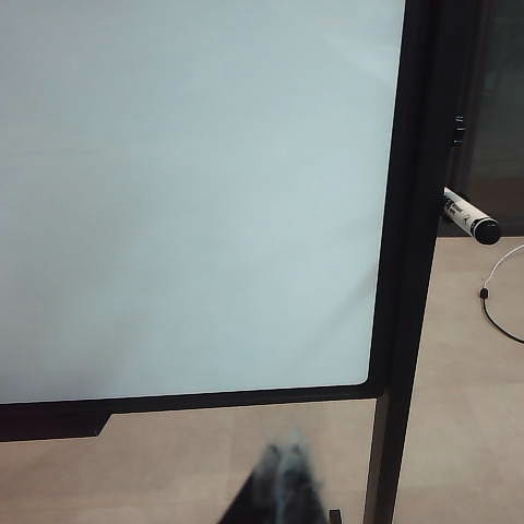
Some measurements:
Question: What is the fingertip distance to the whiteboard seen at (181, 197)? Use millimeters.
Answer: 269 mm

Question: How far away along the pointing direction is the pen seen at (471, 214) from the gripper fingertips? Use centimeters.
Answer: 21.6 cm

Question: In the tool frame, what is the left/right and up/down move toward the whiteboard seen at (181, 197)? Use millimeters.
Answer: 96 mm left, 58 mm down

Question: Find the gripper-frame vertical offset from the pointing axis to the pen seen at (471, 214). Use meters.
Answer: 0.054 m down

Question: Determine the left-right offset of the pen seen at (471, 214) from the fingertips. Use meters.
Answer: 0.092 m right

